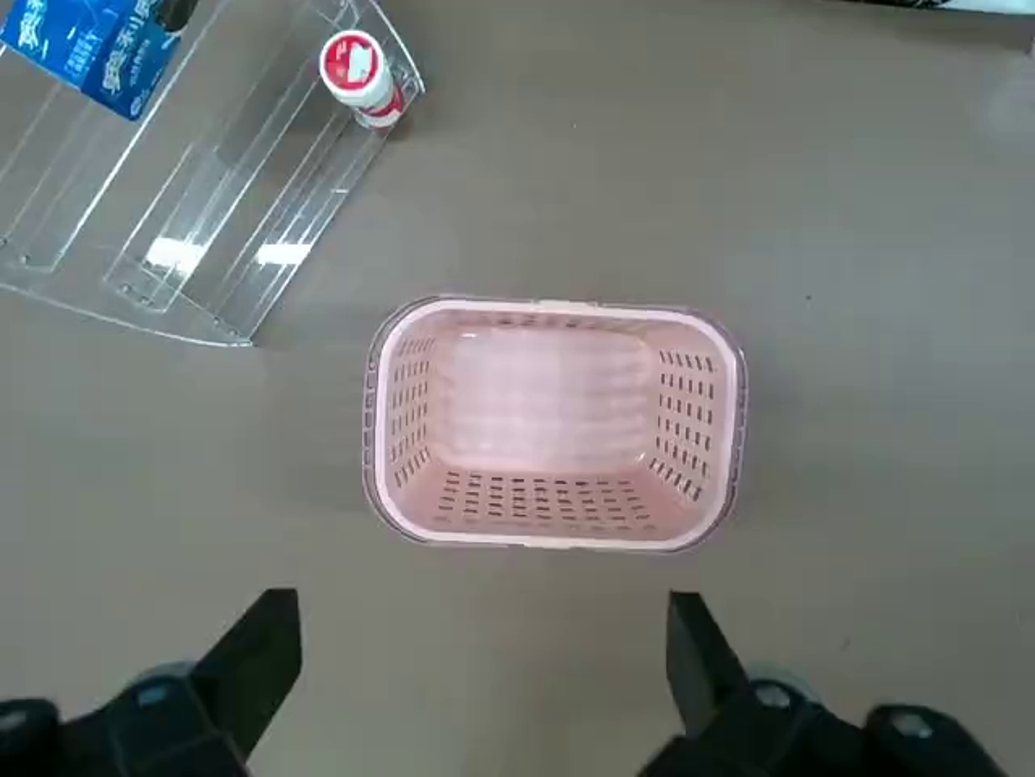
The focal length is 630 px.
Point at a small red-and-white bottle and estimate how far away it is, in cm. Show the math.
Pixel: (364, 80)
Opposite edges: (327, 40), (399, 112)
Size in pixels = √((399 - 327)² + (112 - 40)²) = 102 px
True size ≈ 8.6 cm
Distance = focal length · true size / size in pixels = 630 · 8.6 / 102 = 53.1 cm
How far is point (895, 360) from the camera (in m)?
0.674
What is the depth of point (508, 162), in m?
0.638
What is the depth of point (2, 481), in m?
0.660
